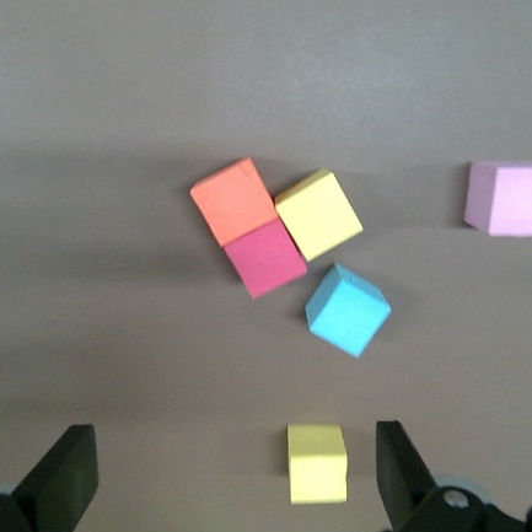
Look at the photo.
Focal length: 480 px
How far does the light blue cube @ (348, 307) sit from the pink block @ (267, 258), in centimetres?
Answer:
~9.4cm
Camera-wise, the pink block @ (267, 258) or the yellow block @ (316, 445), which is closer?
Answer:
the pink block
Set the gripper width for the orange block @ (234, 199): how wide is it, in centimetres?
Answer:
~6.3cm
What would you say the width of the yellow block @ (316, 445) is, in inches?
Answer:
~2.5in
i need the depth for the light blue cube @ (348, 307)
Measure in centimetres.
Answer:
~46.7cm
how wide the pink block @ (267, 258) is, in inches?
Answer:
~2.4in
